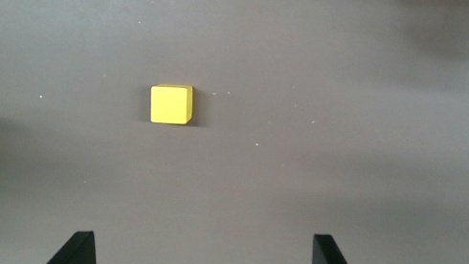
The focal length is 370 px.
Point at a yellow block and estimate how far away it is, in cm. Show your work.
Pixel: (170, 99)
Edge pixels: (151, 103), (192, 105)
Size in the image = sqrt((192 - 151)^2 + (105 - 103)^2) = 41 px
Real size: about 5.4 cm
Depth = focal length * real size / size in the image = 370 * 5.4 / 41 = 48.7 cm
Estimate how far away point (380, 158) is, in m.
0.55
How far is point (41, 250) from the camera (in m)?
0.60
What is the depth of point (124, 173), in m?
0.57
